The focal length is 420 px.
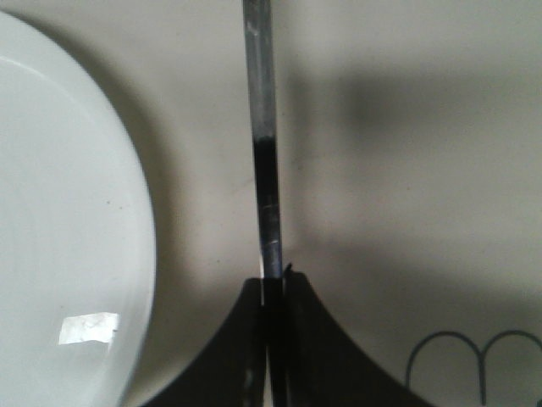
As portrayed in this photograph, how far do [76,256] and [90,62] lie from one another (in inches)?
2.84

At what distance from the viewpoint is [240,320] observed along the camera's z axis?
0.291 feet

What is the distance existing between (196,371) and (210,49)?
0.393 feet

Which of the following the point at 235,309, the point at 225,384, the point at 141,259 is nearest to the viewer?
the point at 225,384

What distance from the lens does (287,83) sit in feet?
0.504

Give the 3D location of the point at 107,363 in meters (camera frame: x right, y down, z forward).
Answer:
(-0.054, 0.057, 0.143)

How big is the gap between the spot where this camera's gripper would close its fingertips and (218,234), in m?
0.042

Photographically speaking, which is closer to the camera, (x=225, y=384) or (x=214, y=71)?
(x=225, y=384)

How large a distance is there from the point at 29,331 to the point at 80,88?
8.7cm

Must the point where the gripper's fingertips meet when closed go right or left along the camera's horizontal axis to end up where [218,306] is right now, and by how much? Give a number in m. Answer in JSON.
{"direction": "left", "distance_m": 0.021}

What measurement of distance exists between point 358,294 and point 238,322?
0.068 metres

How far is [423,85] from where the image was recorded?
0.151m

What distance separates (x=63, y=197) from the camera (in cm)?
15.1

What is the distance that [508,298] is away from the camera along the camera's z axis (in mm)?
142

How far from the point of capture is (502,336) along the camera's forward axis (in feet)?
0.461

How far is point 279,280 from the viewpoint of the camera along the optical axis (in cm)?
11.2

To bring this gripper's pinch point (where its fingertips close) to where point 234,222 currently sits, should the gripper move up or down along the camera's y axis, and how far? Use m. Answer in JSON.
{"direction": "up", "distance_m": 0.022}

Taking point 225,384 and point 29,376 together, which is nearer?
point 225,384

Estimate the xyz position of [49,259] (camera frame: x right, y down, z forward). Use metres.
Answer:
(-0.078, 0.023, 0.149)

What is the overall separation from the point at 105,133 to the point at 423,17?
12.2cm

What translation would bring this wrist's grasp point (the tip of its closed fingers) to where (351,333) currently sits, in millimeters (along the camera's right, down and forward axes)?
(26, 16, 27)

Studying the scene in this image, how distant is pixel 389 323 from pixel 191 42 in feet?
0.404

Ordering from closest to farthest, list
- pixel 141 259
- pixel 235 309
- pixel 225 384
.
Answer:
pixel 225 384, pixel 235 309, pixel 141 259

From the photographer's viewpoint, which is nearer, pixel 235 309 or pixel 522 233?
pixel 235 309

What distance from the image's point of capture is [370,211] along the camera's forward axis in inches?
5.80

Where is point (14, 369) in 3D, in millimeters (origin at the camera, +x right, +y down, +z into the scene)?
(-88, 61, 146)

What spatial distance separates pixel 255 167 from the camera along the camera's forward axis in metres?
0.114
